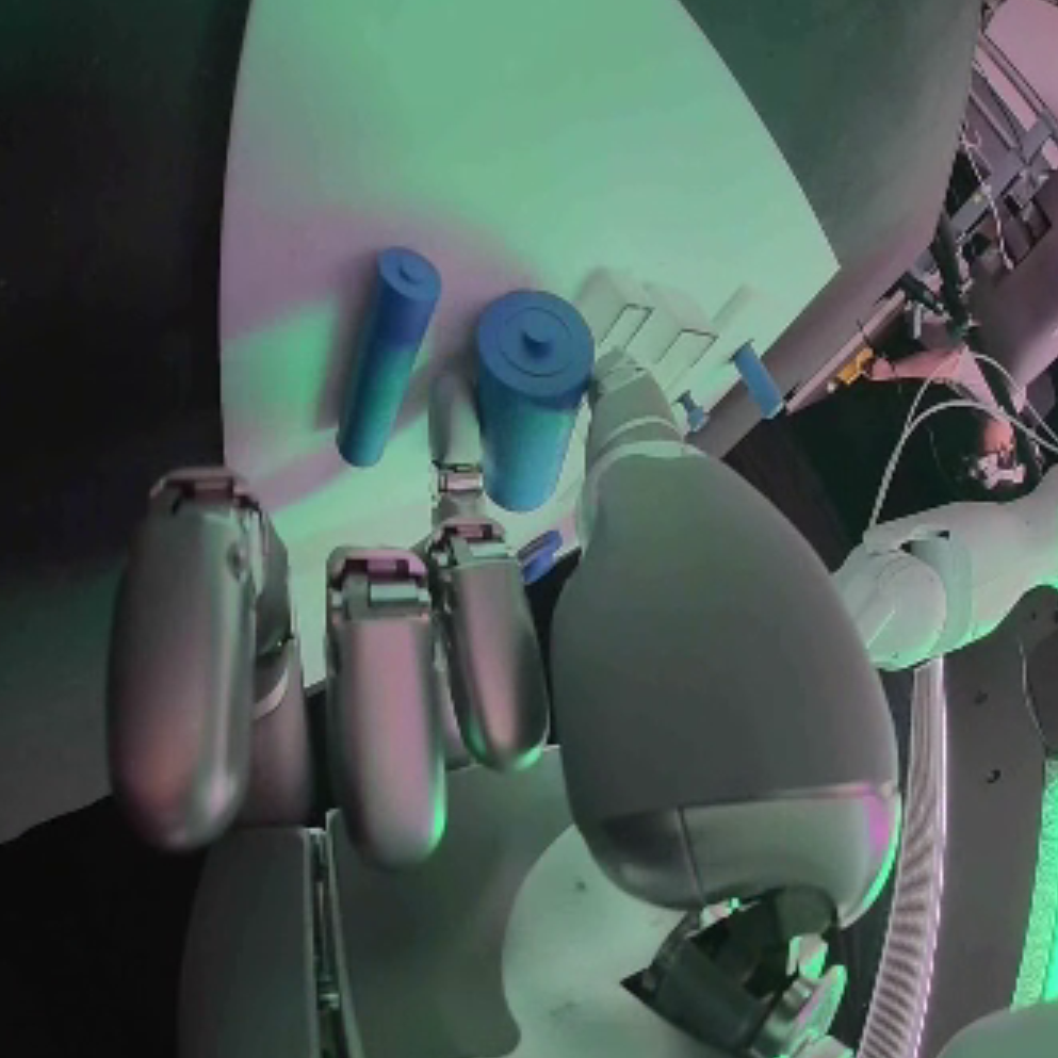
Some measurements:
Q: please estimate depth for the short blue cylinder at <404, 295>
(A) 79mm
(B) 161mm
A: A
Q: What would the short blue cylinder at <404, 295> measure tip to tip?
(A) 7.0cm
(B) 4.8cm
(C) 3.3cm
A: B
